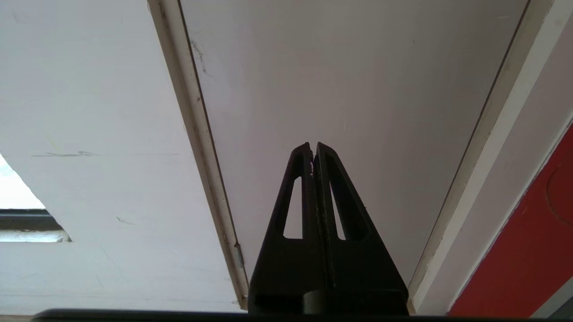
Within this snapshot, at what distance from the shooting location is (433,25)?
444 millimetres

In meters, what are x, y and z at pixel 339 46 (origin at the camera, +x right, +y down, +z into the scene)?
(0.083, -0.192, 0.469)

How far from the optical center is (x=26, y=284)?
98.7 centimetres

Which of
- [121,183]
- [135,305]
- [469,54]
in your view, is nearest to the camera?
[469,54]

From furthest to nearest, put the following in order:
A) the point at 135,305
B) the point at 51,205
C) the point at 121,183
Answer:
the point at 135,305, the point at 51,205, the point at 121,183

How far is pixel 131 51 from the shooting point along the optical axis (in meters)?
0.457

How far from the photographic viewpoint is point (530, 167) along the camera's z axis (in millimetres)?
555

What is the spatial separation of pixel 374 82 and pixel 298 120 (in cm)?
15.1

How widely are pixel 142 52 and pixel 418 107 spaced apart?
476mm

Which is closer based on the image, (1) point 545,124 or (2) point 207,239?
(1) point 545,124

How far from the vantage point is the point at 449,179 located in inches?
24.94

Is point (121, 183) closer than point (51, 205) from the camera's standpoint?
Yes

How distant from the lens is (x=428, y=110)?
0.533m

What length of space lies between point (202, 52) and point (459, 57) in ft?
1.374

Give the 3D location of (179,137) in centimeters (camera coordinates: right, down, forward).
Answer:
(-20.6, -5.4, 56.0)

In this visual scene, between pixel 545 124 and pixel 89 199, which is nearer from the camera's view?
pixel 545 124

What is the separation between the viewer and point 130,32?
0.440 meters

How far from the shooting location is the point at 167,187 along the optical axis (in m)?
0.649

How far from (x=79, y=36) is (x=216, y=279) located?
2.331 ft

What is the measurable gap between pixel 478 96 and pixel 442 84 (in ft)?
0.237

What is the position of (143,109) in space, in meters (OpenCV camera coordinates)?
(-0.258, -0.102, 0.524)

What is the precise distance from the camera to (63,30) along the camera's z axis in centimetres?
44.5
